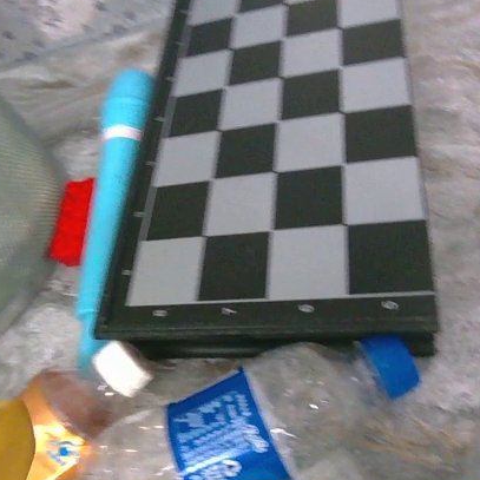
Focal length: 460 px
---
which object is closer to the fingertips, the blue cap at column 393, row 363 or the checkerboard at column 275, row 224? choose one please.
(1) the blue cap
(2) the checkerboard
1
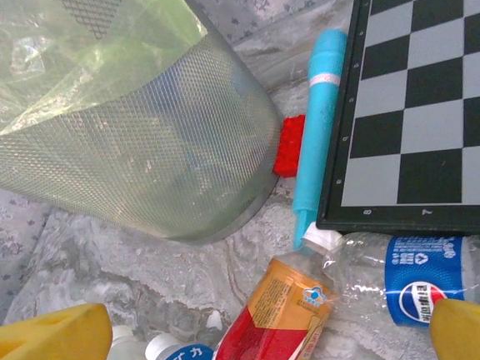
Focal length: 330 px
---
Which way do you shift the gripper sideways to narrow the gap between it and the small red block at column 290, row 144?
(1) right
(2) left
1
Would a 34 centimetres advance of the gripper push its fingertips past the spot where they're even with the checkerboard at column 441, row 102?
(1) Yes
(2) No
1
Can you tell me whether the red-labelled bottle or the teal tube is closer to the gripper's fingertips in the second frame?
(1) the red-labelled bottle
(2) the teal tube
1
